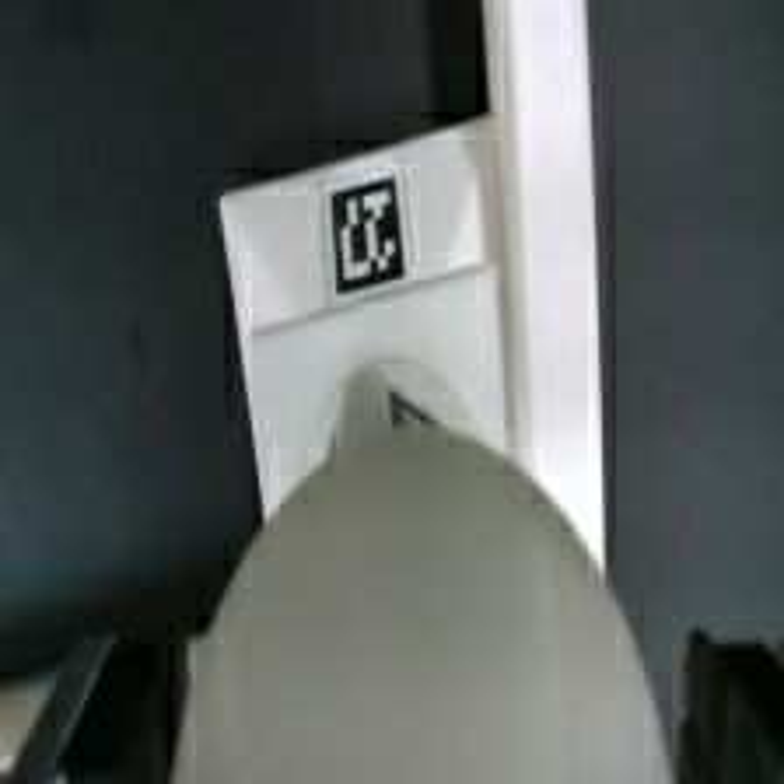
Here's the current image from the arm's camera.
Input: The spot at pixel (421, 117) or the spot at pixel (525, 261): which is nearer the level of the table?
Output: the spot at pixel (421, 117)
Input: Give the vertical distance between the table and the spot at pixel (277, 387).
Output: 0.063 m
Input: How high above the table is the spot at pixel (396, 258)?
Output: 0.021 m
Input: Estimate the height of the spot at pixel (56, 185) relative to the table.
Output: 0.000 m
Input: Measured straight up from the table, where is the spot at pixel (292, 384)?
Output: 0.063 m
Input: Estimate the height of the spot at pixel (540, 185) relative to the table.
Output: 0.031 m
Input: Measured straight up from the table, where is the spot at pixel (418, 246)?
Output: 0.020 m
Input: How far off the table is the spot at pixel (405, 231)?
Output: 0.018 m
